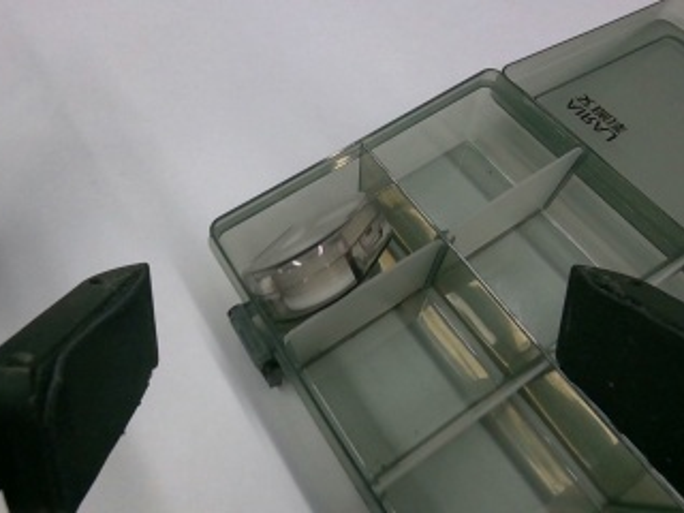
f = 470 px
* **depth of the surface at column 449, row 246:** 6 in
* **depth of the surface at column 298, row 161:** 9 in
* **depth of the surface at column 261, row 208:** 6 in
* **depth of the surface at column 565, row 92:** 9 in
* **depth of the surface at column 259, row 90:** 10 in
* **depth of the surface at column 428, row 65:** 10 in
